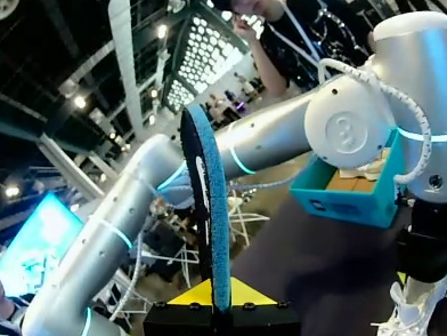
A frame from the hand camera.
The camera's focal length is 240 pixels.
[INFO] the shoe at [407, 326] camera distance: 9.5 inches
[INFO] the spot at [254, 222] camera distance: 111.5 inches
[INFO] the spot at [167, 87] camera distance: 287.0 inches
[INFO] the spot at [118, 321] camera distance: 112.3 inches
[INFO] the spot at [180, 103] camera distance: 287.4 inches
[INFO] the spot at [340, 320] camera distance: 17.4 inches
